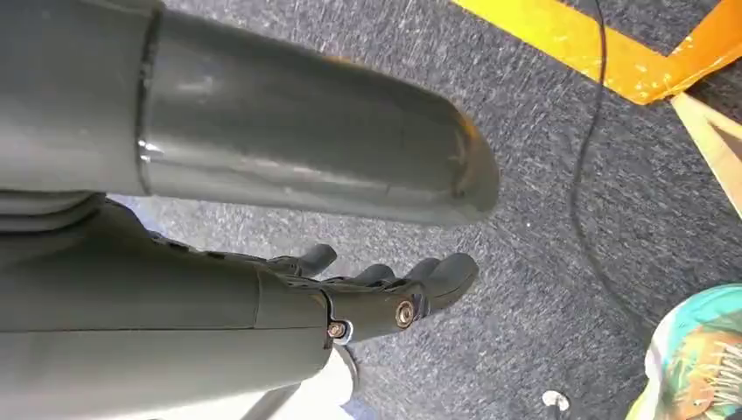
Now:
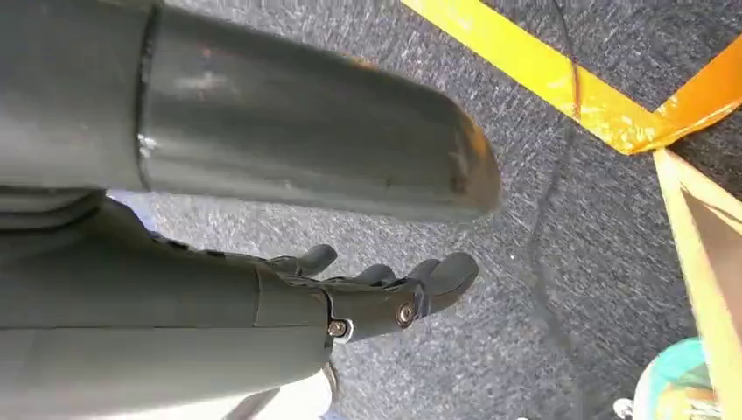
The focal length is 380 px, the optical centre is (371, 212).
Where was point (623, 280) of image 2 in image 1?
[647, 238]
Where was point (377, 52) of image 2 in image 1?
[373, 25]
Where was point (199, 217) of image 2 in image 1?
[206, 216]
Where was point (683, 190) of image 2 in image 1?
[716, 127]
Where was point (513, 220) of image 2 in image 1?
[526, 186]
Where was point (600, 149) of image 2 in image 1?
[614, 101]
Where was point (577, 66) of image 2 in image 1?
[583, 17]
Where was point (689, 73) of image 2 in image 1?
[704, 10]
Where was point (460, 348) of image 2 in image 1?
[481, 325]
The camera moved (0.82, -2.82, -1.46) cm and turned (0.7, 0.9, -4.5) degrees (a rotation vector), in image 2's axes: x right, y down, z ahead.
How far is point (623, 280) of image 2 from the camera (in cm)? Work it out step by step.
In image 1: (647, 238)
Lens distortion: small
Corrected for the turn = (647, 238) rotated by (-0.7, -0.9, 4.5) degrees = (635, 263)
Disparity in y = 263 - 280 = -17 px
Pixels from centre = 263 - 212 = 51 px
Depth = (focal length * move down - pixels from centre * move ahead) / disparity = (380 * (-2.82) - 51 * (-1.46)) / (-17) = (-1071.6 - (-74.46)) / (-17) = -997.14 / (-17) = 58.7 cm
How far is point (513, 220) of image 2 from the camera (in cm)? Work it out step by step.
In image 1: (526, 186)
Lens distortion: small
Corrected for the turn = (526, 186) rotated by (-0.7, -0.9, 4.5) degrees = (520, 203)
Disparity in y = 203 - 220 = -17 px
Pixels from centre = 203 - 212 = -9 px
Depth = (focal length * move down - pixels from centre * move ahead) / disparity = (380 * (-2.82) - (-9) * (-1.46)) / (-17) = (-1071.6 - 13.14) / (-17) = -1084.74 / (-17) = 63.8 cm
